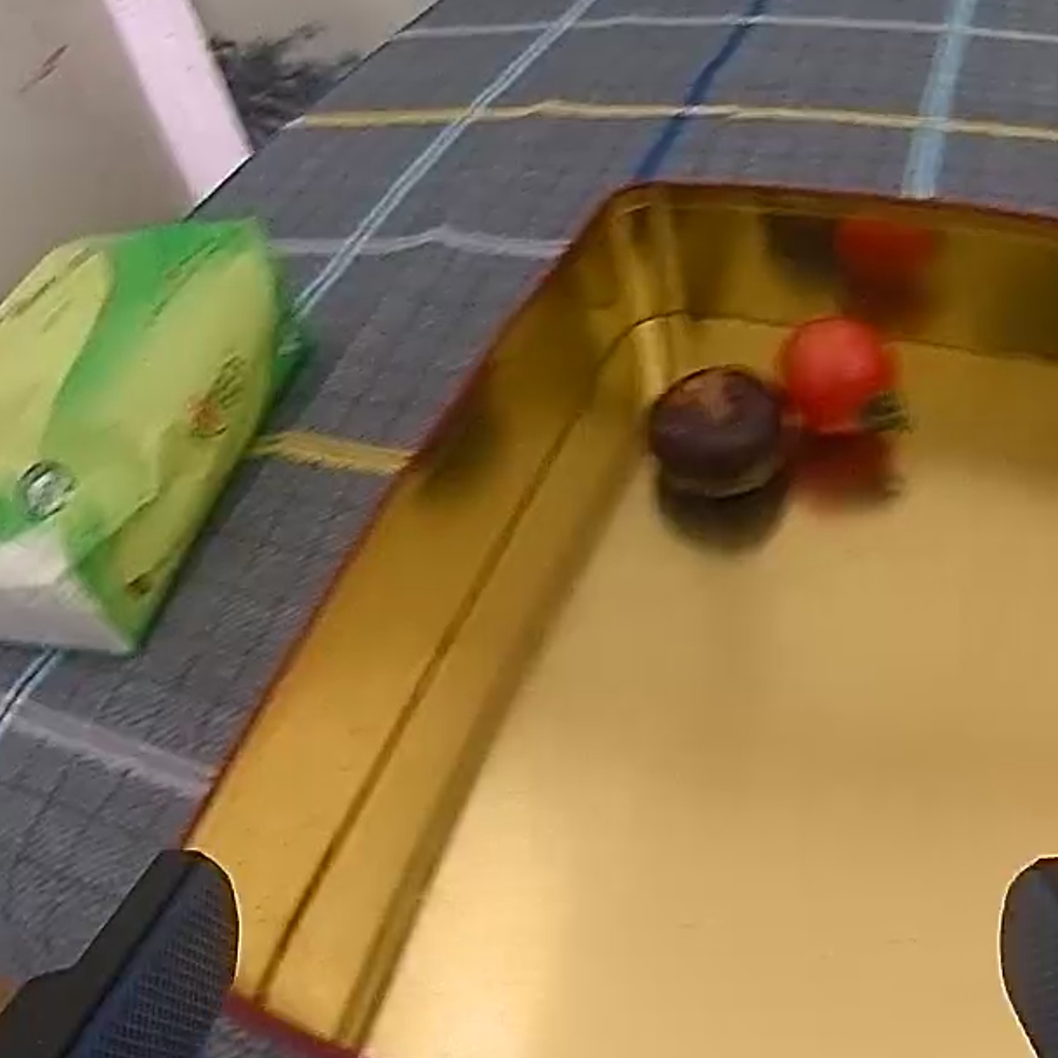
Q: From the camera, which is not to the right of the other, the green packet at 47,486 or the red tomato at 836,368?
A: The green packet.
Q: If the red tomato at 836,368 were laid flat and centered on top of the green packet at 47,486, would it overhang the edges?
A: No.
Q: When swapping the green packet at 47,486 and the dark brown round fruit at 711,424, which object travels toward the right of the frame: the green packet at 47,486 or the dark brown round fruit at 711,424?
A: The green packet.
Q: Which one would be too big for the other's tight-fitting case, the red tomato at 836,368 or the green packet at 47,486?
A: The green packet.
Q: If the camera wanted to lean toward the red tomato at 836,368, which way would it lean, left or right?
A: Right.
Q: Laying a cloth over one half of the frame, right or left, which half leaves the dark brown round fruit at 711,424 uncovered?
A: Left.
